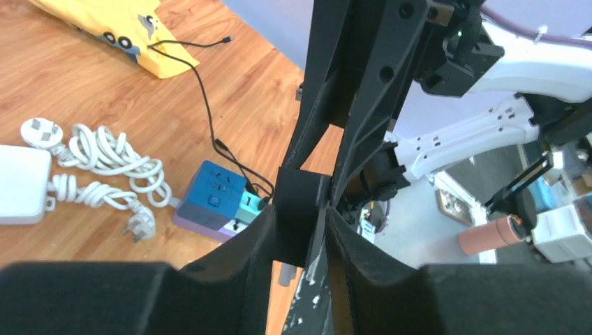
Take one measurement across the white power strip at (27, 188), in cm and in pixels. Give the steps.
Physical span ~ 8.1 cm
Edge pixels: (27, 147), (27, 223)
Span in pixels = 223 - 147 = 76 px
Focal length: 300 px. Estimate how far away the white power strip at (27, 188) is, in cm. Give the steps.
Depth = focal length * physical span / span in pixels = 300 * 8.1 / 76 = 32.0 cm
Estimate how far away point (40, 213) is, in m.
0.30
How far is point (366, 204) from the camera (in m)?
0.64
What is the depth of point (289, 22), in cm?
71.6
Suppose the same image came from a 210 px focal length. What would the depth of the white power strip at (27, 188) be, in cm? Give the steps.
Depth = focal length * physical span / span in pixels = 210 * 8.1 / 76 = 22.4 cm
